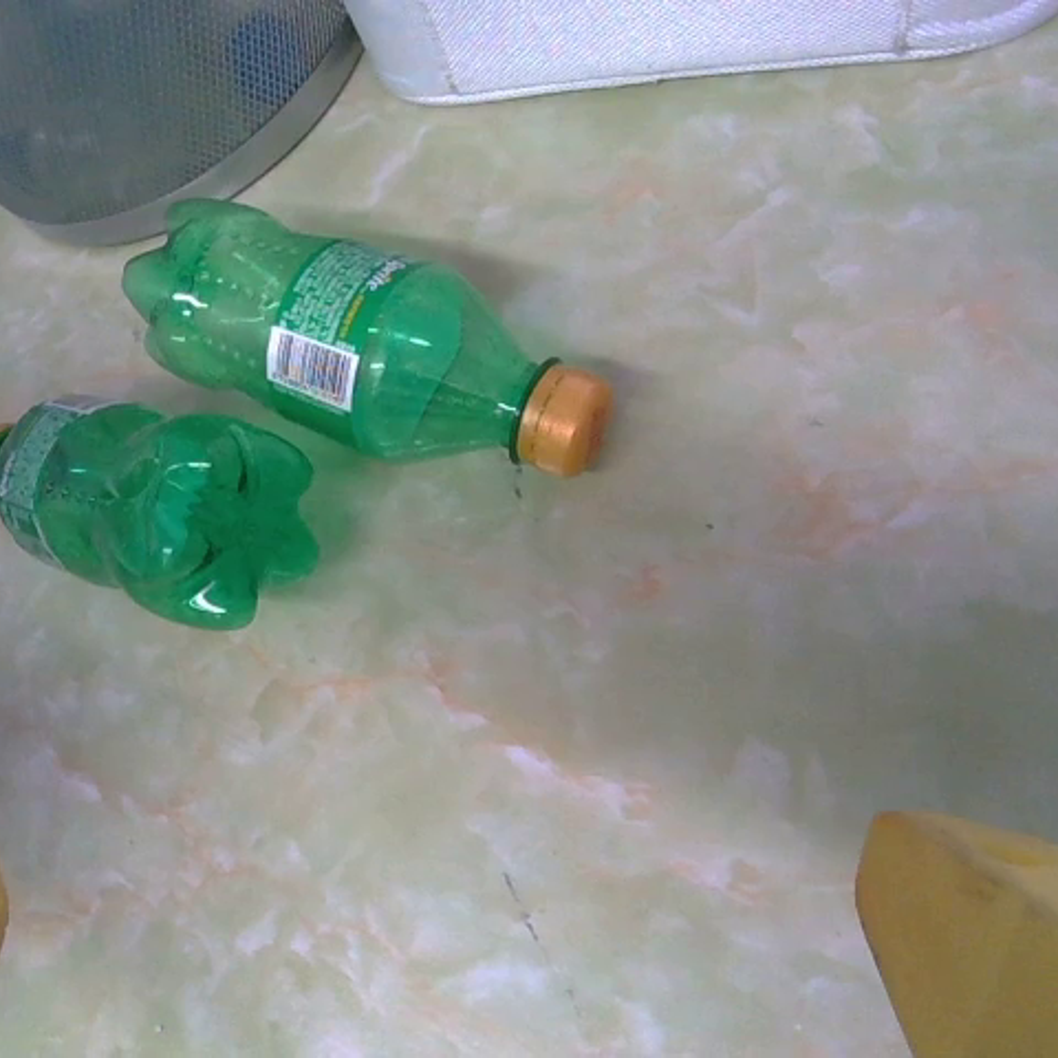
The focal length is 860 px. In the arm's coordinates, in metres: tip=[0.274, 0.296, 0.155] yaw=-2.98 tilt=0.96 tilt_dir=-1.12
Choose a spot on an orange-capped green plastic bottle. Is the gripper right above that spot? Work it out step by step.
Orange-capped green plastic bottle: at (362, 364)
Where the gripper would land: (645, 915)
Offset right in the image ≈ -0.049 m
Offset up in the image ≈ 0.141 m
Image right, in the arm's axes = (cos(yaw), sin(yaw)) = (cos(-2.98), sin(-2.98)) = (-0.987, -0.161)
Image up, in the arm's axes = (-sin(yaw), cos(yaw)) = (0.161, -0.987)
Move = offset right * image right + offset up * image up = -0.049 * (-0.987, -0.161) + 0.141 * (0.161, -0.987) = (0.071, -0.131) m
New position = tip + move = (0.274, 0.296) + (0.071, -0.131) = (0.345, 0.165) m
Length of the move = sqrt(0.071^2 + (-0.131)^2) = 0.149 m
Lined up (within 0.02 m)? 0.149 >= 0.02, so no
